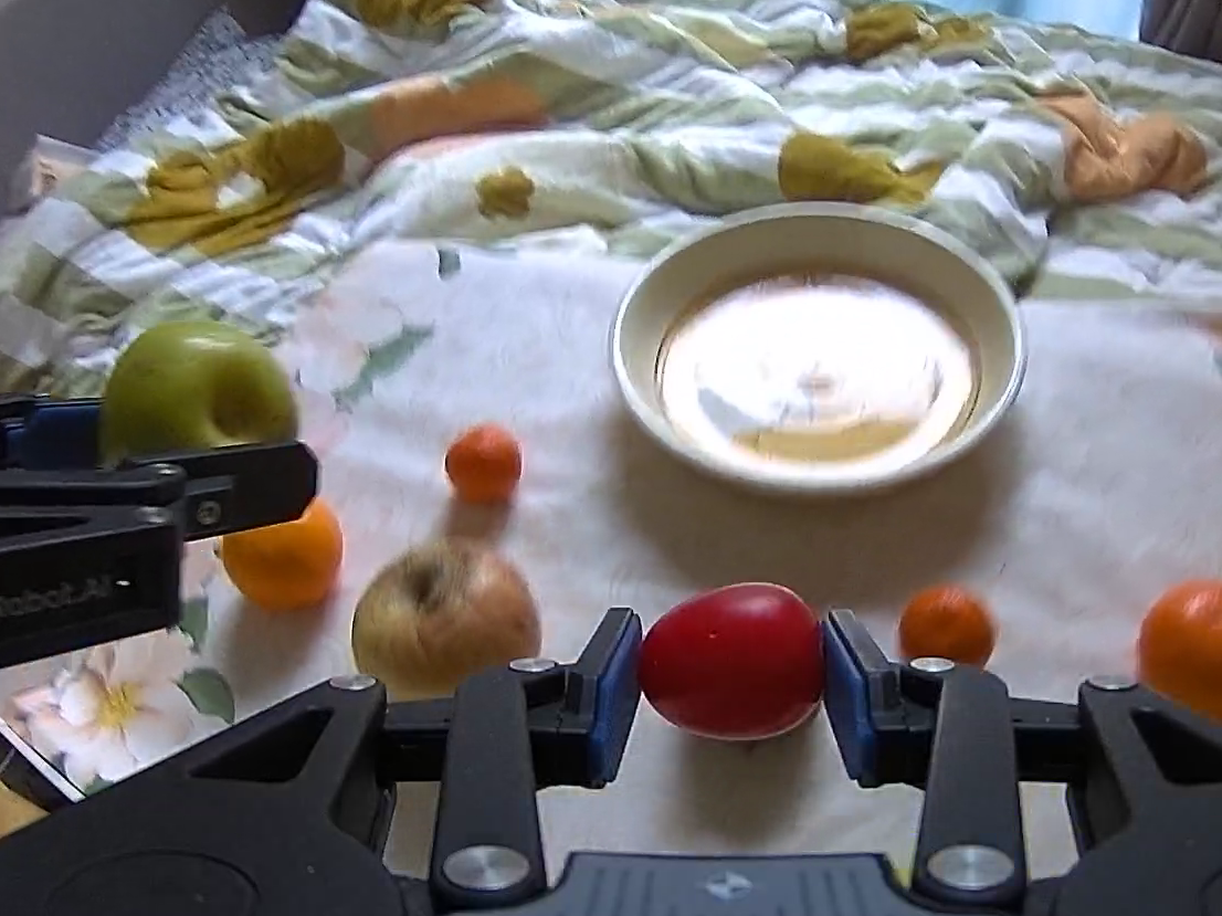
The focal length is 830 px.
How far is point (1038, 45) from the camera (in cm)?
105.0
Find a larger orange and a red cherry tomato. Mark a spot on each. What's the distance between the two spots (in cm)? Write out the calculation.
Larger orange: pixel (1208, 644), depth ~ 25.1 cm
Red cherry tomato: pixel (735, 660), depth ~ 12.9 cm
Gap in the image plane ~ 17.5 cm
Depth gap = 25.1 - 12.9 = 12.2 cm
Straight-line distance = sqrt(gap in the image plane**2 + depth gap**2) = sqrt(17.5**2 + 12.2**2) = 21.3 cm
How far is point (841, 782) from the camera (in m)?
0.273
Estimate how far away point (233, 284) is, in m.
0.840
